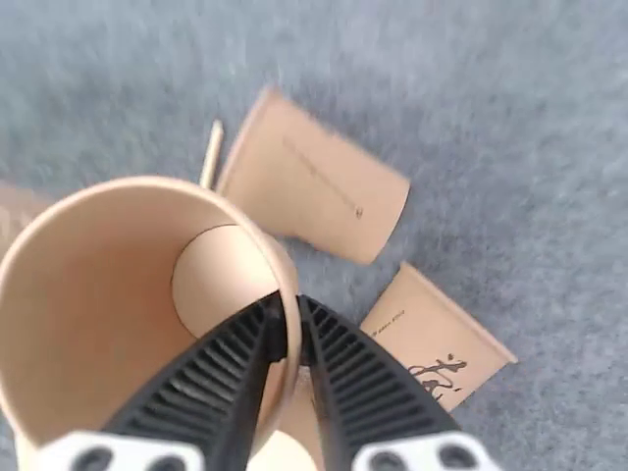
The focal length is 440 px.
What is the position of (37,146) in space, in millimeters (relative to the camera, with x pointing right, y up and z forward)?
(-180, 56, 280)

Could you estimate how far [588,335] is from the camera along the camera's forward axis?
0.879ft

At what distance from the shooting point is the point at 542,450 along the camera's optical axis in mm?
261

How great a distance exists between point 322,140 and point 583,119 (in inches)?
7.10

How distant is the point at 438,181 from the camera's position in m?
0.279

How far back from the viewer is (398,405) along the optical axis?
3.52 inches

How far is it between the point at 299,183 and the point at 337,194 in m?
0.019

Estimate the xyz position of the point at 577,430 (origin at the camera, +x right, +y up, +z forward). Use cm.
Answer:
(15.0, -11.5, 26.2)

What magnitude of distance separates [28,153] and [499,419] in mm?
332

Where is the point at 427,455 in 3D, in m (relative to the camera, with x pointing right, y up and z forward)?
(0.018, -0.037, 0.075)

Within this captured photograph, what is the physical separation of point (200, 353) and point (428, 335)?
0.126 meters

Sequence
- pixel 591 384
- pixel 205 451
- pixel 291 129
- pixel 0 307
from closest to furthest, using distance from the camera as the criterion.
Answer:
1. pixel 205 451
2. pixel 0 307
3. pixel 291 129
4. pixel 591 384

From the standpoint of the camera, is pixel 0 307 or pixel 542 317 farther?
pixel 542 317

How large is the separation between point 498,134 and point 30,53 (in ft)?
1.005

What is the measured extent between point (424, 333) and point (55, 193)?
23.7 centimetres

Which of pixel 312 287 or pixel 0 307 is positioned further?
pixel 312 287

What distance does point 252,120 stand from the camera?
0.206 metres

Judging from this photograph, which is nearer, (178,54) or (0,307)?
(0,307)

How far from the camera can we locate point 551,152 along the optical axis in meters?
0.281

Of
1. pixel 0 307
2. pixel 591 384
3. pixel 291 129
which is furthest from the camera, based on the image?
pixel 591 384

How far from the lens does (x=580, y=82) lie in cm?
28.6

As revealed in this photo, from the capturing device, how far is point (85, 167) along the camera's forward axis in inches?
10.95

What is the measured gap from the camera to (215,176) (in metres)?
0.278
